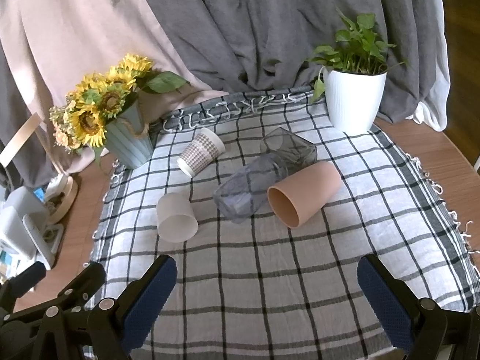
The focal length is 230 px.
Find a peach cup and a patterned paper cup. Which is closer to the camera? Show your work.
Peach cup: pixel (304, 193), depth ≈ 31.7 cm
Patterned paper cup: pixel (201, 151), depth ≈ 44.1 cm
Depths: 31.7 < 44.1
Closer: peach cup
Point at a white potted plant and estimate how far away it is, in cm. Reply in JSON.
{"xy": [355, 98], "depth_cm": 40.8}
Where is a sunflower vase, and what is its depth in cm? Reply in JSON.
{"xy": [128, 138], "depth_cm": 45.6}
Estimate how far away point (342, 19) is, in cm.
34.7
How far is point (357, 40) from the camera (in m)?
0.321
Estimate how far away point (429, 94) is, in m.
0.447
